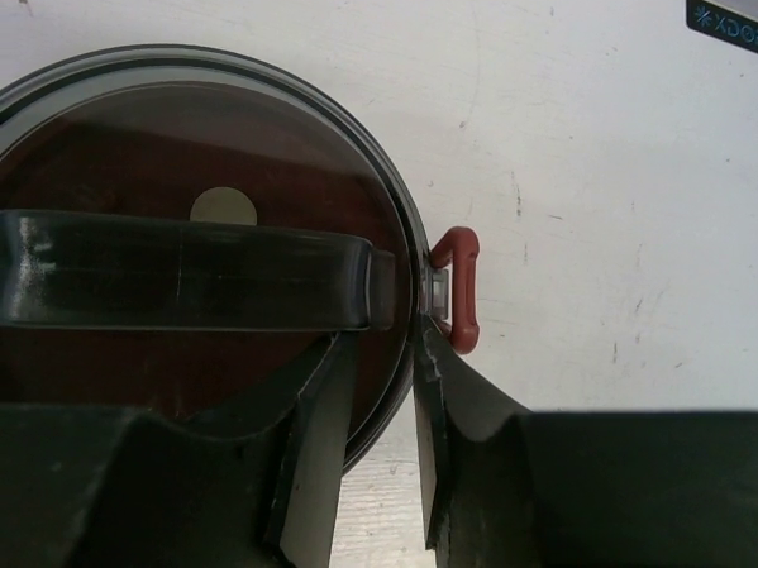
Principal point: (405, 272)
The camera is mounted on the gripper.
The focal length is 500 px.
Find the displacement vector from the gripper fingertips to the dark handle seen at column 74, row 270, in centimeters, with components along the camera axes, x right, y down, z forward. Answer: -6.2, -1.7, -4.8
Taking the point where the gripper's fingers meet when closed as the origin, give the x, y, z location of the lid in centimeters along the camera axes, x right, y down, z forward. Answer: -7.0, -5.8, 0.8
